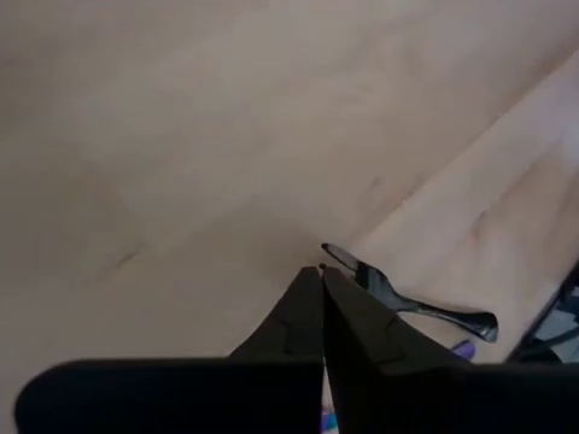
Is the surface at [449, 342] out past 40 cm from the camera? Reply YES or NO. NO
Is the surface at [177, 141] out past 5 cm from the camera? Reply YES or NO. YES
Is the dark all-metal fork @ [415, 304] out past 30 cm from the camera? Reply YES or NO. NO
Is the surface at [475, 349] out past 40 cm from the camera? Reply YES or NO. NO
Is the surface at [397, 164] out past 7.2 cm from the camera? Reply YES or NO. YES
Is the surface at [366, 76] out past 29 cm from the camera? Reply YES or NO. NO
